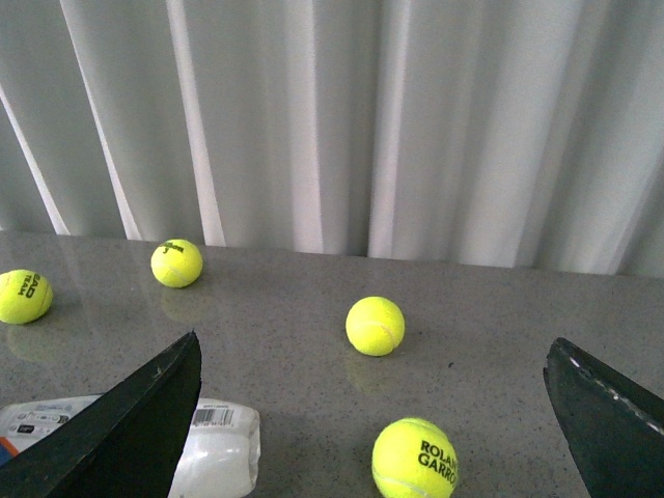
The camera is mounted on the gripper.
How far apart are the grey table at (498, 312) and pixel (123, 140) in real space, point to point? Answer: 59.6 cm
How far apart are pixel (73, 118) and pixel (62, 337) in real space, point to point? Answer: 34.1 cm
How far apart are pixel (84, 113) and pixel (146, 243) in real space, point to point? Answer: 22.2 cm
